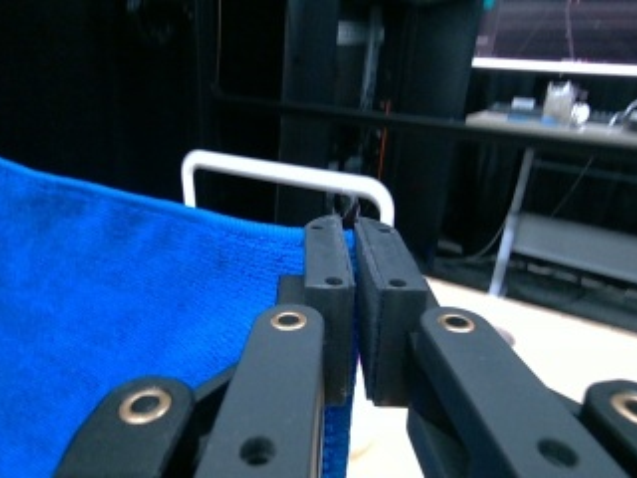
What's the depth to the spot at <430, 24>?
A. 9 feet
B. 6 feet
B.
does the spot at <428, 401> exceed 0.4 feet in distance from the camera
A. No
B. Yes
A.
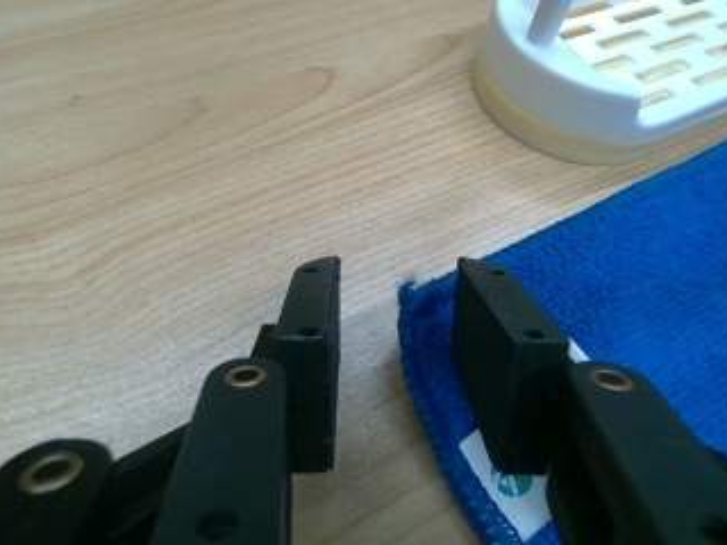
does the spot at <21, 219> exceed 0.87 feet in distance from the camera
A. No
B. Yes
A.
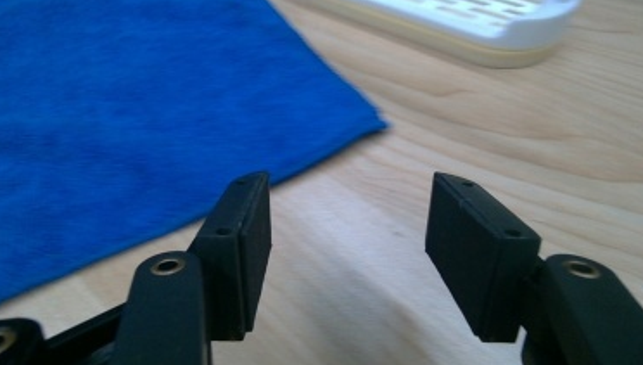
does the spot at <308, 275> exceed 0.2 feet in distance from the camera
A. No
B. Yes
B.
